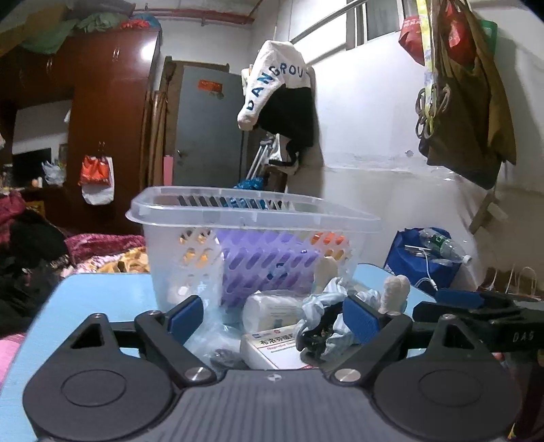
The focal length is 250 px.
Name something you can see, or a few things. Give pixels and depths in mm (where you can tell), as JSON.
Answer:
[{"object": "clear plastic bag", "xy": [209, 309]}, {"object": "blue table", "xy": [102, 296], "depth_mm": 268}, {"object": "blue bag", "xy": [422, 262], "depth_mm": 661}, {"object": "white medicine box", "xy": [269, 350], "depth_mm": 181}, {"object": "white roll", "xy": [272, 311], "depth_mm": 231}, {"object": "light blue cloth", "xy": [320, 303]}]

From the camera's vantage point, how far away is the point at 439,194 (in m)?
0.721

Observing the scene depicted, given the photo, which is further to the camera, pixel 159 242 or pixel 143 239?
pixel 143 239

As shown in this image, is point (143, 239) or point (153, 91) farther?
point (153, 91)

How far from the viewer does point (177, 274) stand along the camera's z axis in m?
0.232

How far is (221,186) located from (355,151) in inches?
74.00

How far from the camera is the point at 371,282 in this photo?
0.423 metres

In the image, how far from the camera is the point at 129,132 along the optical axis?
187.6 cm

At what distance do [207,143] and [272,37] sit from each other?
131.5 cm

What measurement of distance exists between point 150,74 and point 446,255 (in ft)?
8.680

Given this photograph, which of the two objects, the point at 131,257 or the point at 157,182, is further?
the point at 157,182

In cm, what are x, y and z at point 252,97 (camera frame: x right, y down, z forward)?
(-9.9, -73.5, 114.9)

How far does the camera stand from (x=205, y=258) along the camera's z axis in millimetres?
234

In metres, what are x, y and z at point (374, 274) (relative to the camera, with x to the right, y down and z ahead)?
(0.199, 0.064, 0.464)

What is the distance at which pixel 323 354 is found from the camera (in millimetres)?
160

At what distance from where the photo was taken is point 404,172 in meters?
0.855

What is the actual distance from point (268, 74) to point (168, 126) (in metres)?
1.695

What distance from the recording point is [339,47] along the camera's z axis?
1.081 meters
